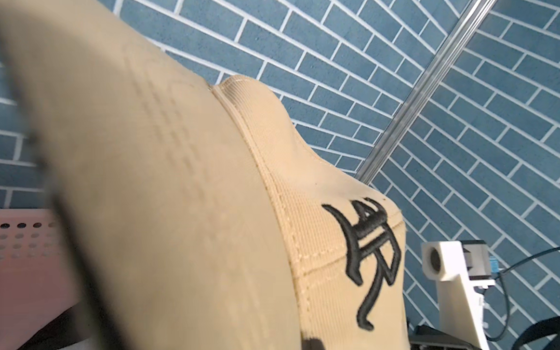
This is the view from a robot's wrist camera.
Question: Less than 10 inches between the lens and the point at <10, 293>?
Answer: No.

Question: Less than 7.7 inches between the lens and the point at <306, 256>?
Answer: Yes.

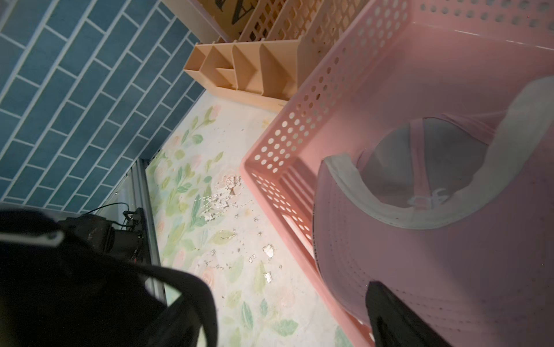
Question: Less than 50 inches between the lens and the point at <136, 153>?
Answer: Yes.

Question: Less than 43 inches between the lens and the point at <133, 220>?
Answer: Yes.

